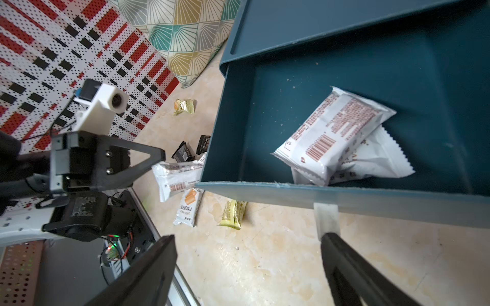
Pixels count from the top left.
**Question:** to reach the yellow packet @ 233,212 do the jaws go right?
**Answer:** No

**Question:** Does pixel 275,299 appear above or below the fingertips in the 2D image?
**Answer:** Below

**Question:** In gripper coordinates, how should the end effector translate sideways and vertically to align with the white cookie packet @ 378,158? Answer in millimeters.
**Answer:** 100 millimeters right, 25 millimeters up

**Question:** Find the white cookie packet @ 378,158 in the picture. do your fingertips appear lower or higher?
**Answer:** Lower

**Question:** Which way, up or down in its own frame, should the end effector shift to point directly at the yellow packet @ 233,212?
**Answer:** Down

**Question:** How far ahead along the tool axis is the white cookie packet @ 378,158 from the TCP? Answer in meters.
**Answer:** Roughly 0.052 meters

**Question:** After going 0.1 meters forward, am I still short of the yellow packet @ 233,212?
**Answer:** Yes

